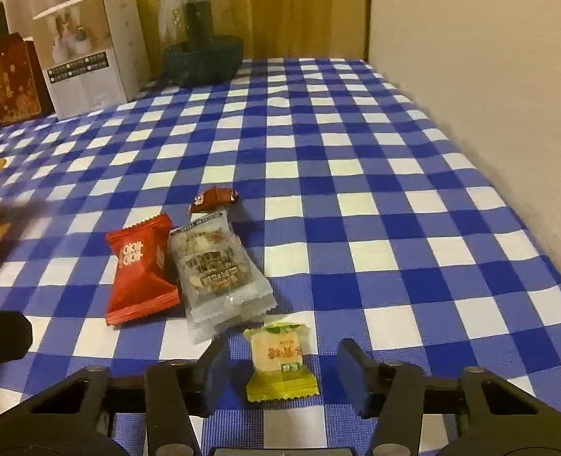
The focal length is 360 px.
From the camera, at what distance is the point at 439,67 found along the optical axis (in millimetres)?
368

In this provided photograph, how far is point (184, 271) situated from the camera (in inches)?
7.82

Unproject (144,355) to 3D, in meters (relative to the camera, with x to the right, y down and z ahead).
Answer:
(-0.072, 0.067, 0.178)

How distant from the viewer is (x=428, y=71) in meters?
0.397

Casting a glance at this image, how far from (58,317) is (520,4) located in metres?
0.404

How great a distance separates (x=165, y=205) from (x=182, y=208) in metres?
0.016

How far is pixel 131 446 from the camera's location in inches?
5.00

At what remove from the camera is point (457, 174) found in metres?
0.300

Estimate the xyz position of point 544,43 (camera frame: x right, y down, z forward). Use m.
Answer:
(0.189, -0.138, 0.192)

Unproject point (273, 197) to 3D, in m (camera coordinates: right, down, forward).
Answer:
(-0.005, -0.024, 0.286)

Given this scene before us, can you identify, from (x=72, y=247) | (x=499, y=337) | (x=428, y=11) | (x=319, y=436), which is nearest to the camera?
(x=319, y=436)

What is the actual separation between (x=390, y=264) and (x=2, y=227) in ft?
1.135

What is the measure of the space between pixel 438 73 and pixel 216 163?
0.889 ft

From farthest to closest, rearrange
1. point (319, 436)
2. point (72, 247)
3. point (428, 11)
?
point (428, 11) → point (72, 247) → point (319, 436)

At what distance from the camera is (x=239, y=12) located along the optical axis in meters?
0.560

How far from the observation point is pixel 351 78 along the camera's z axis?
0.526 meters

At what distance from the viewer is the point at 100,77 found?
473 mm

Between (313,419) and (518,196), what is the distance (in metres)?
0.239

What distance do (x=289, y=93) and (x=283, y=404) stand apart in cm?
41.7

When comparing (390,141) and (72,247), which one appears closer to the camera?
(72,247)

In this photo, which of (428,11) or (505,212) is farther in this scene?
(428,11)

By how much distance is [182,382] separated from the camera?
0.086m

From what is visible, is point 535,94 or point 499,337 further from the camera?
point 535,94
